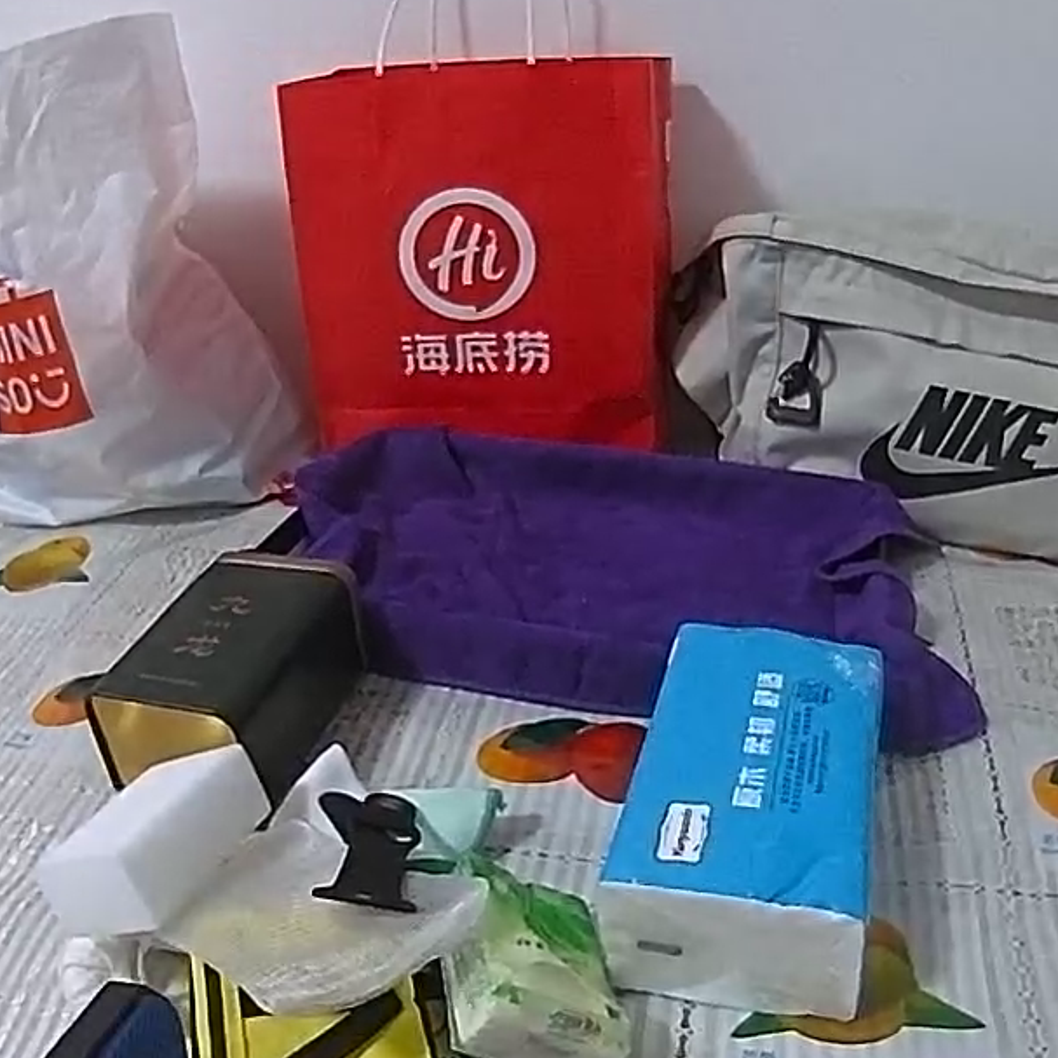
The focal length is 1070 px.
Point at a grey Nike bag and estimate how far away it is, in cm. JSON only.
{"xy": [1050, 400], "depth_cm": 58.0}
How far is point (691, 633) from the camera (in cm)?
45.2
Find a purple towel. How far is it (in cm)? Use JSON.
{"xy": [546, 574], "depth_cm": 59.6}
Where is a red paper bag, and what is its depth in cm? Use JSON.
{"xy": [478, 211], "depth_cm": 59.3}
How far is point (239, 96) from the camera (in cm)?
65.3
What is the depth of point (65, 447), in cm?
60.0
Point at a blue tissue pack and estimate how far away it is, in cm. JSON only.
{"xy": [739, 849], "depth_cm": 34.5}
